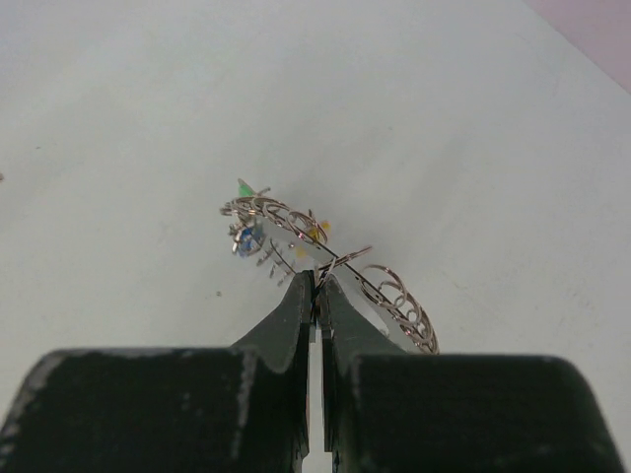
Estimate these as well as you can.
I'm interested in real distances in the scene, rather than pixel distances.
- I'm wondering how far the spot at pixel (395, 247) is from the spot at pixel (408, 290).
- about 0.039 m
- Tell me the distance between the camera and the spot at pixel (146, 24).
- about 0.353 m
- Find the depth of the spot at pixel (372, 73).
- about 0.379 m
